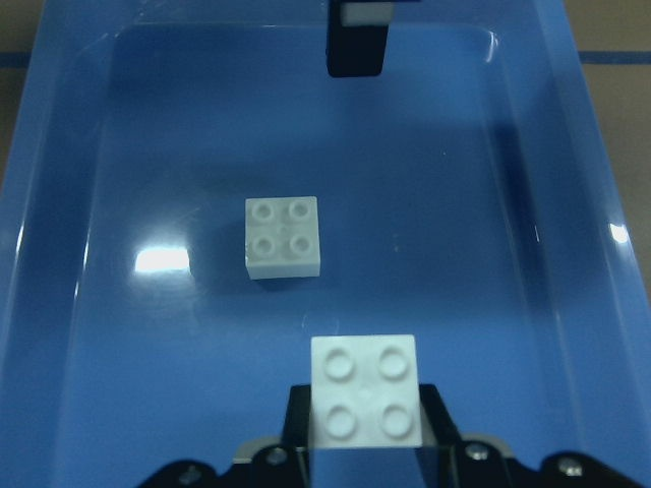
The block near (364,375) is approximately 1.2 inches in width.
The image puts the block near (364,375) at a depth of 5.5 inches.
